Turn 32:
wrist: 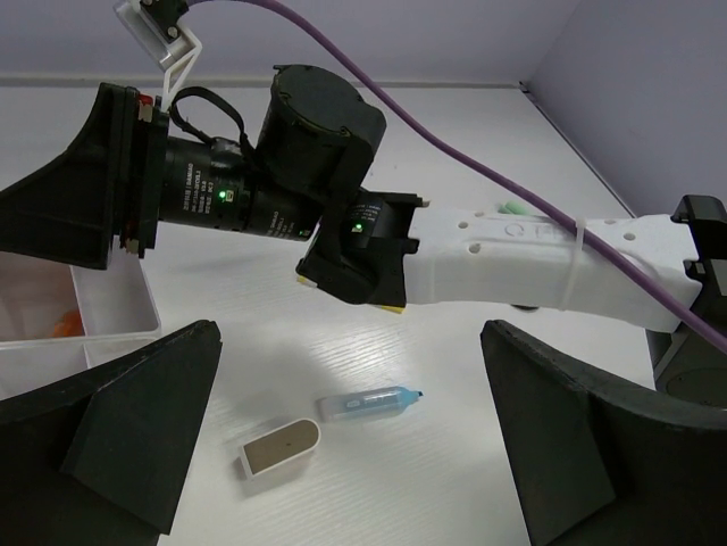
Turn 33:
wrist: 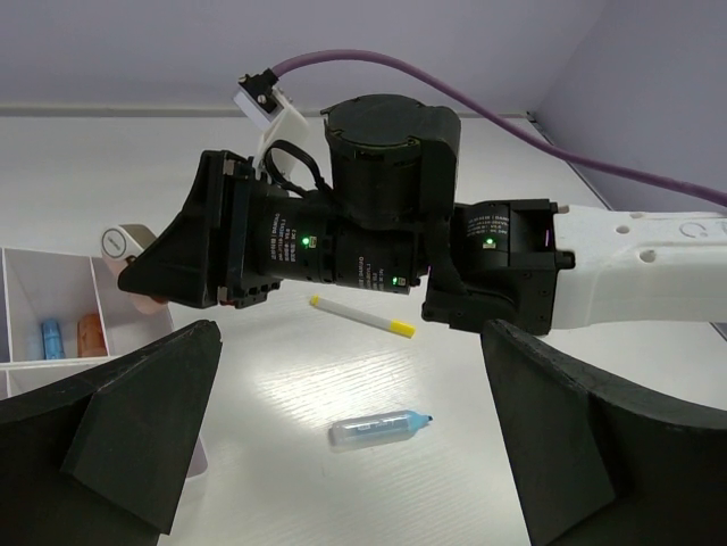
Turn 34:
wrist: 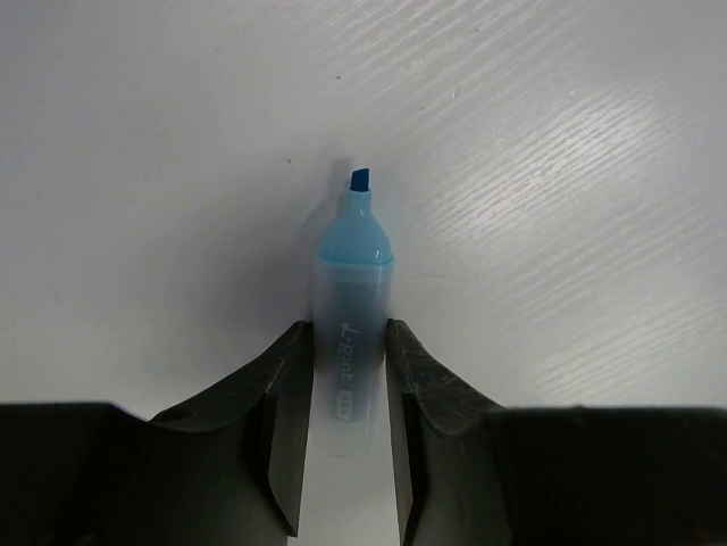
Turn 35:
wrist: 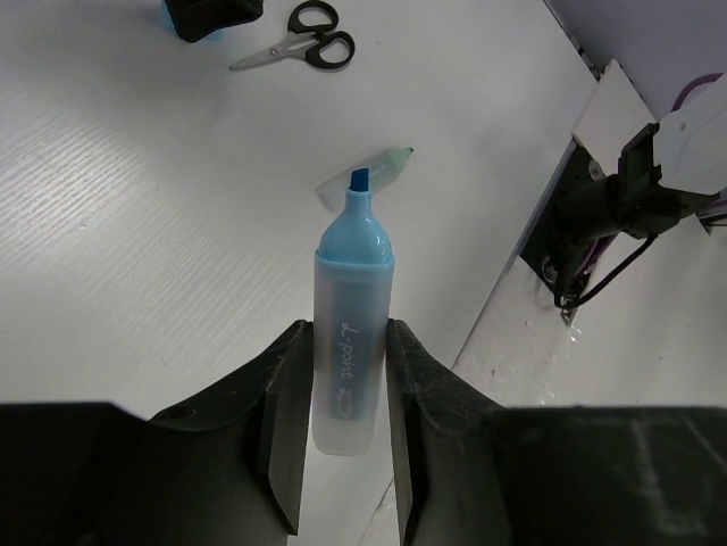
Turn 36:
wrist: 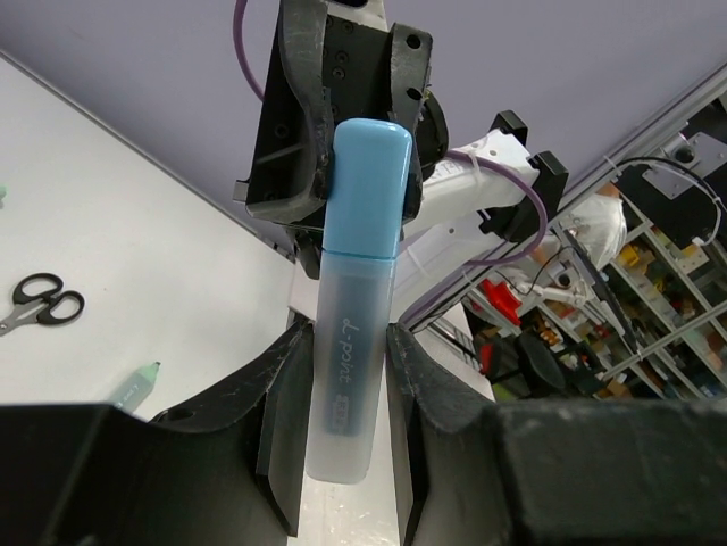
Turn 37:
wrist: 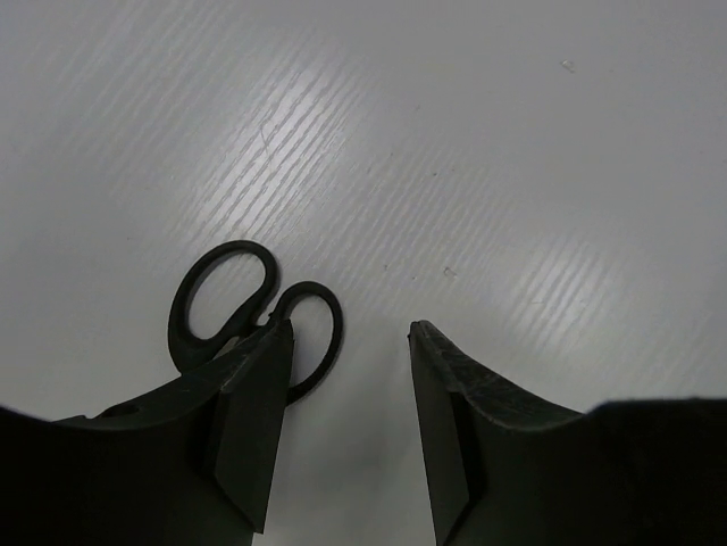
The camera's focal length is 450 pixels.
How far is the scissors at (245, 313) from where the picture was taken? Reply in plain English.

The scissors at (245, 313) lie at roughly 6 inches from the camera.

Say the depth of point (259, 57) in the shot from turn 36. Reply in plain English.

The camera is separated from point (259, 57) in the shot from turn 36 by 27 inches.

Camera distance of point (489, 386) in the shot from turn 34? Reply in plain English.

Measured from the camera, point (489, 386) in the shot from turn 34 is 7 inches away.

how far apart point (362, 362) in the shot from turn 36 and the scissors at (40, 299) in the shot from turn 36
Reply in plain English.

distance from point (362, 362) in the shot from turn 36 to the scissors at (40, 299) in the shot from turn 36 is roughly 17 inches

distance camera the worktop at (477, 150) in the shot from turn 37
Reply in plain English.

The depth of the worktop at (477, 150) in the shot from turn 37 is 6 inches.

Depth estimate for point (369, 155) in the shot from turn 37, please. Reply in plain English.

Relative to the camera, point (369, 155) in the shot from turn 37 sits at a depth of 6 inches.

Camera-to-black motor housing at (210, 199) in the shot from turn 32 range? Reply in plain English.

Relative to the camera, the black motor housing at (210, 199) in the shot from turn 32 sits at a depth of 11 inches.

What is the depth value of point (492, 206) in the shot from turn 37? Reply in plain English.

The distance from the camera to point (492, 206) in the shot from turn 37 is 6 inches.

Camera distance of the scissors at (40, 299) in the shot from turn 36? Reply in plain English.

The scissors at (40, 299) in the shot from turn 36 is at a depth of 17 inches.

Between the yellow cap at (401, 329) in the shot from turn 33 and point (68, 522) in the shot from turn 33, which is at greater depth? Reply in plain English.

Looking at the yellow cap at (401, 329) in the shot from turn 33 and point (68, 522) in the shot from turn 33, the one further back is the yellow cap at (401, 329) in the shot from turn 33.

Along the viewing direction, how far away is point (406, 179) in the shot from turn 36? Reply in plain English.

The camera sees point (406, 179) in the shot from turn 36 at a depth of 5 inches.

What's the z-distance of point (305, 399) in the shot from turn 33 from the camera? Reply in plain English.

The estimated depth of point (305, 399) in the shot from turn 33 from the camera is 17 inches.

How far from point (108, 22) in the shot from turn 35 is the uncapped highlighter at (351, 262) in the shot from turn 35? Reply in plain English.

Point (108, 22) in the shot from turn 35 lies at a distance from the uncapped highlighter at (351, 262) in the shot from turn 35 of about 11 inches.

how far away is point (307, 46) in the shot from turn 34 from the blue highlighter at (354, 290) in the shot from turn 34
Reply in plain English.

Measured in 3D, the distance from the blue highlighter at (354, 290) in the shot from turn 34 to point (307, 46) in the shot from turn 34 is 3 inches.

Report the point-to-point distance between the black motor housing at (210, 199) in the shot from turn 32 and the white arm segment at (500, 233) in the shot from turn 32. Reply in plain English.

The distance of the black motor housing at (210, 199) in the shot from turn 32 from the white arm segment at (500, 233) in the shot from turn 32 is about 7 inches.

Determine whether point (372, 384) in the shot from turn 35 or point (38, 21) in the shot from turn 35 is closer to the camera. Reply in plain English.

Looking at point (372, 384) in the shot from turn 35 and point (38, 21) in the shot from turn 35, the camera sits closer to point (372, 384) in the shot from turn 35.

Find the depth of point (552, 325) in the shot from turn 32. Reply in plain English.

Relative to the camera, point (552, 325) in the shot from turn 32 sits at a depth of 22 inches.

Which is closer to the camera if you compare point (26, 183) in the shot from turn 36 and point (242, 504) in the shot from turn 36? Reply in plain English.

Of point (26, 183) in the shot from turn 36 and point (242, 504) in the shot from turn 36, nearest the camera position is point (242, 504) in the shot from turn 36.

